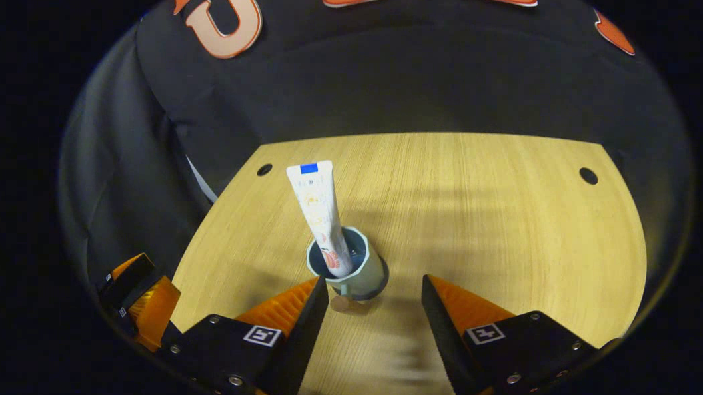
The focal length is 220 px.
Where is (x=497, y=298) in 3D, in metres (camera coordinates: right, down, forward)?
(0.185, 0.154, 0.201)

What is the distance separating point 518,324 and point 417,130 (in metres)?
0.47

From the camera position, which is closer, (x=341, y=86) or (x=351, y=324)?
(x=351, y=324)

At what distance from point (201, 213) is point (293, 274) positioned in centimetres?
63.3

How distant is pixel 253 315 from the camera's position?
0.319 feet

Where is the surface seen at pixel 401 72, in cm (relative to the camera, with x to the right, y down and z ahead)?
(9.0, -27.0, 33.5)

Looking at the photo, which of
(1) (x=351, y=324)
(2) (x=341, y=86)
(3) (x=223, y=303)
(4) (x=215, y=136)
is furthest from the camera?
(4) (x=215, y=136)

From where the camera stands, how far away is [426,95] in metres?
0.36

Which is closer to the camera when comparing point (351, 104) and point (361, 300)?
point (361, 300)

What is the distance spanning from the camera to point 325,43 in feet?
1.03

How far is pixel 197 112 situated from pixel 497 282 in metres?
0.81

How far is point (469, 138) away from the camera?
399 millimetres

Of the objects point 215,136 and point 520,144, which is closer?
point 520,144

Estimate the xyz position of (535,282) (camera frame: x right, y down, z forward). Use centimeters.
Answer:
(24.6, 13.8, 18.8)

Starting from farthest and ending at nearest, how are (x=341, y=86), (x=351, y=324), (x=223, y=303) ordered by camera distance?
(x=341, y=86), (x=223, y=303), (x=351, y=324)

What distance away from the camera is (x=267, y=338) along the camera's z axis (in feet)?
0.23

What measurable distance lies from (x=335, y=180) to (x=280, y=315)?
360mm

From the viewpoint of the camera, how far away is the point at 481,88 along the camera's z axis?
0.981 feet

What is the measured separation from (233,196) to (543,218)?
2.278ft

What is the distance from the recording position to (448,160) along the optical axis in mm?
379

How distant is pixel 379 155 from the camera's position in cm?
44.9

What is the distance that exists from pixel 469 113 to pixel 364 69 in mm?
239

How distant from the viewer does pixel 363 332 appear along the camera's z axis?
0.766ft
